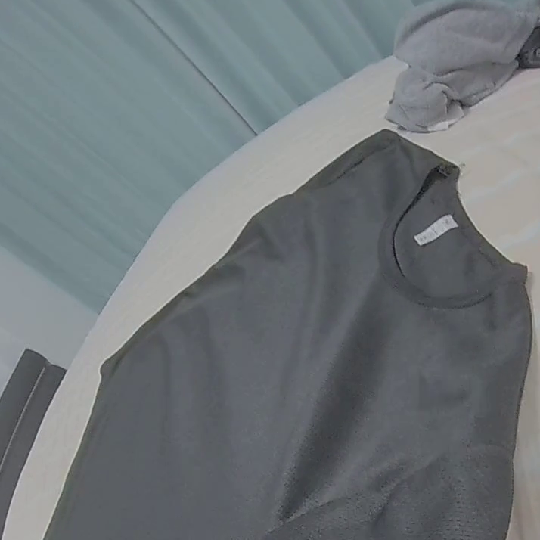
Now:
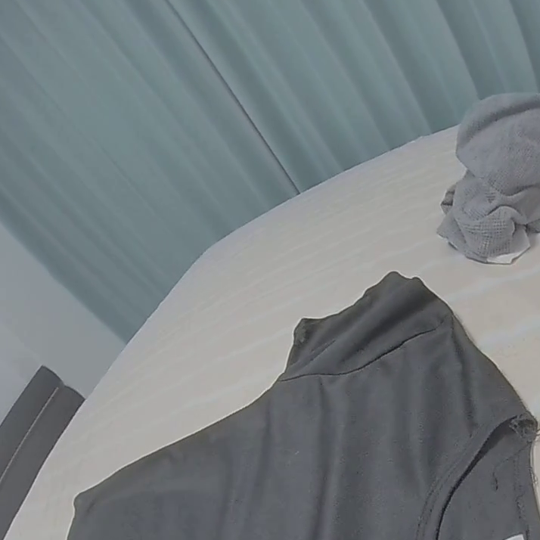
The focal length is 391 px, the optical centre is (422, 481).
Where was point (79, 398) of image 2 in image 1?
[64, 370]
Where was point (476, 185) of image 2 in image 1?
[412, 72]
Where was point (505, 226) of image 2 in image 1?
[439, 98]
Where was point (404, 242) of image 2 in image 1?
[359, 137]
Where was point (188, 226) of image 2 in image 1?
[154, 186]
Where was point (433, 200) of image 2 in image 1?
[383, 102]
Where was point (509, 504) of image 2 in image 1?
[446, 252]
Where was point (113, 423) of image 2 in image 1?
[110, 349]
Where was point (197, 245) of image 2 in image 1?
[165, 204]
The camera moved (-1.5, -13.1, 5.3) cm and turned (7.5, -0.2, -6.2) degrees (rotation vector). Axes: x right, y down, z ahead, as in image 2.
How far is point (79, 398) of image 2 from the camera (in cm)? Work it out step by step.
Same point in image 1: (64, 370)
Lens distortion: too large to triangulate
Estimated depth ~ 182.4 cm
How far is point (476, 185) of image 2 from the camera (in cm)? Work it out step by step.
Same point in image 1: (412, 72)
Lens distortion: too large to triangulate
Estimated depth ~ 32.0 cm
